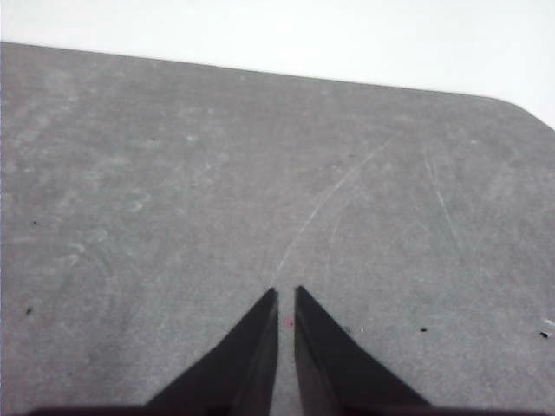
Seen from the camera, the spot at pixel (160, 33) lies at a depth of 61.4 centimeters.
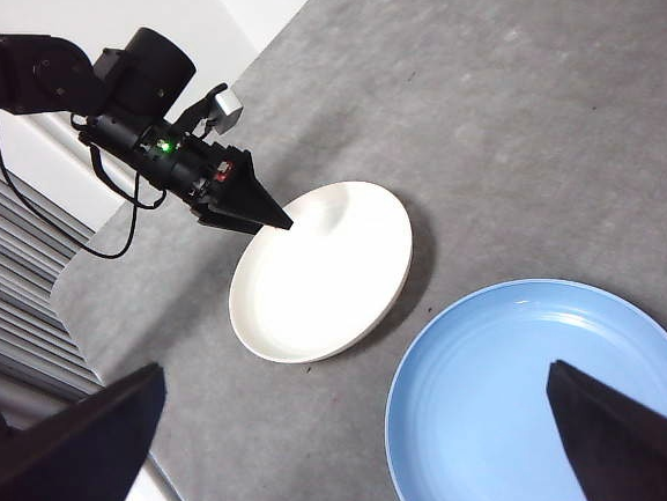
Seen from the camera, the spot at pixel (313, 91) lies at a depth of 71.7 centimeters.
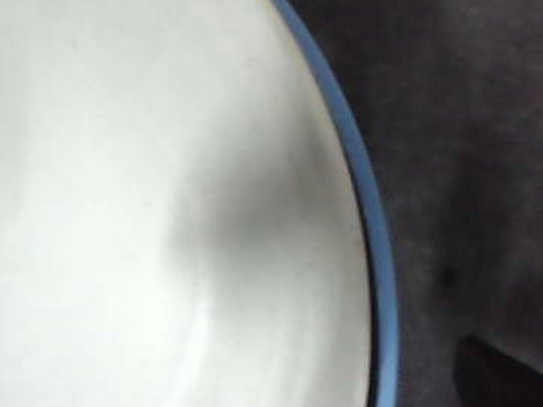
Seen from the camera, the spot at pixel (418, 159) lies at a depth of 14.2 centimeters.
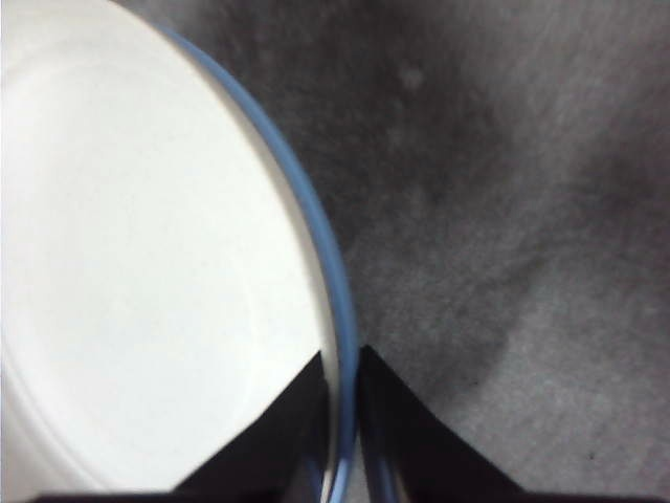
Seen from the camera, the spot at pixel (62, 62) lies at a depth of 15.5 centimeters.
